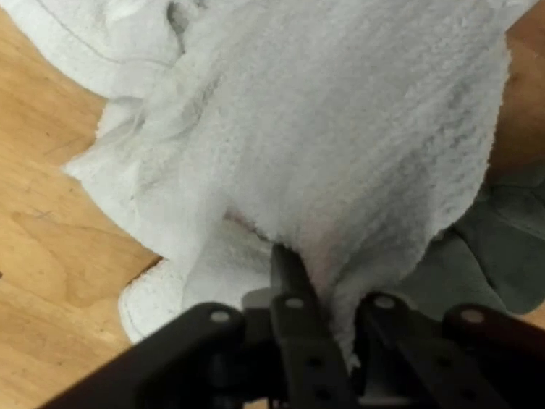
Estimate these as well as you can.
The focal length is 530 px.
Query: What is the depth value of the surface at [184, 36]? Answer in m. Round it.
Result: 0.22
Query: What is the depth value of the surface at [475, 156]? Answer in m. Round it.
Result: 0.15
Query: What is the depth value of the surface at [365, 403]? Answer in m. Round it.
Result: 0.10
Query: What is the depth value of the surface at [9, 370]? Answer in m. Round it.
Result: 0.30
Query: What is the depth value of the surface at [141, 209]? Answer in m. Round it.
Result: 0.23
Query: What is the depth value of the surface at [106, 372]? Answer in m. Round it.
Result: 0.10
